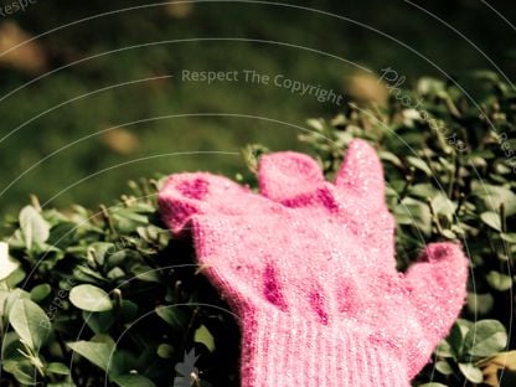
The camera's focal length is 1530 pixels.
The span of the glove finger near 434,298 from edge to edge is 25 millimetres.
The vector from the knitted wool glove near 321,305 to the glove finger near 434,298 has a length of 50 millimetres.
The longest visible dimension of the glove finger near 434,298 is 59 millimetres.
